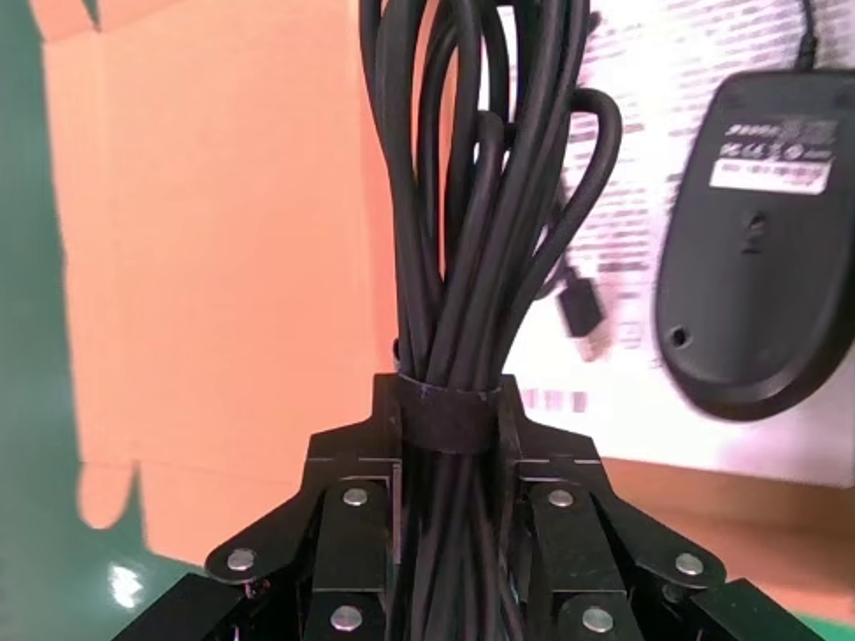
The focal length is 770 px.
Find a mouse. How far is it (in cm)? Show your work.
Location: (766, 236)
Edge pixels: (736, 420), (817, 69)
Size in pixels = sqrt((817 - 736)^2 + (420 - 69)^2) = 360 px
Real size ≈ 10.7 cm
Depth = focal length * real size / size in pixels = 770 * 10.7 / 360 = 22.9 cm
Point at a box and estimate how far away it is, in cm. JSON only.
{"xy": [780, 536], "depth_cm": 25.1}
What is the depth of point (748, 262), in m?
0.237
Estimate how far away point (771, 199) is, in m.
0.230
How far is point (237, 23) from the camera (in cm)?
35.7
